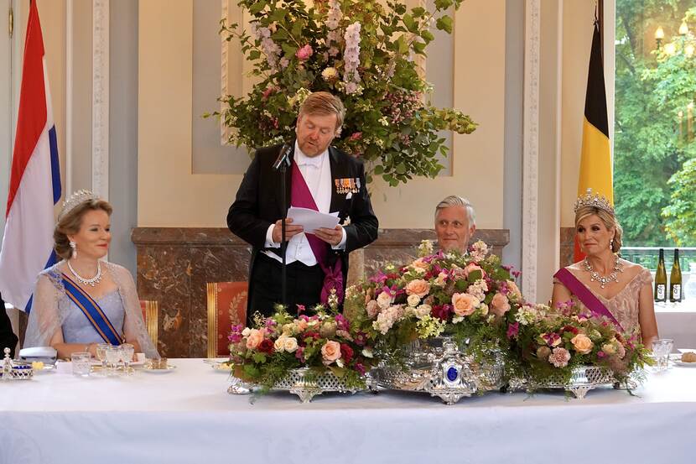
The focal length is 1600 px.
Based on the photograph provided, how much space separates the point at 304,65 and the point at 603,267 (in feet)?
5.43

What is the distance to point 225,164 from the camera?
31.1ft

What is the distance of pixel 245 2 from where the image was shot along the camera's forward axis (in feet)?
24.8

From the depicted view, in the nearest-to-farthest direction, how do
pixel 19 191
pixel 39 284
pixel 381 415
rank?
pixel 381 415 < pixel 39 284 < pixel 19 191

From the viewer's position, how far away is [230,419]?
4.06m

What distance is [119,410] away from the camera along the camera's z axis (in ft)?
13.3

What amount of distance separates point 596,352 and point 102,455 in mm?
1421

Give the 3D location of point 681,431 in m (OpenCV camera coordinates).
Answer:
(0.90, 0.54, 4.30)

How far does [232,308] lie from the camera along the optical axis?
23.0ft

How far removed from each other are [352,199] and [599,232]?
43.0 inches

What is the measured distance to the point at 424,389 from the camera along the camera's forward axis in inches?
169

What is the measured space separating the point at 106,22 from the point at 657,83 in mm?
4376

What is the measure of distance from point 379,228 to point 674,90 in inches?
131

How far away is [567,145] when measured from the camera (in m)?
10.1

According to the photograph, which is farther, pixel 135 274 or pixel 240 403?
pixel 135 274

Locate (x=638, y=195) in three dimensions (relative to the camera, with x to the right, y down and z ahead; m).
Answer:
(2.17, -0.28, 11.93)

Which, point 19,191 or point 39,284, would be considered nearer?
point 39,284

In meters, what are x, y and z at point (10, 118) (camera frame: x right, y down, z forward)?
(-1.97, -0.66, 9.30)

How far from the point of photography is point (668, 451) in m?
4.27

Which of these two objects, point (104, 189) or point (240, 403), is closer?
point (240, 403)

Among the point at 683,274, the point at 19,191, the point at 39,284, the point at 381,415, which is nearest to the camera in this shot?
the point at 381,415

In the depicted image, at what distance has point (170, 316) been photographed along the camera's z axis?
9.34 metres

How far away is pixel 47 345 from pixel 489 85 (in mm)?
4240
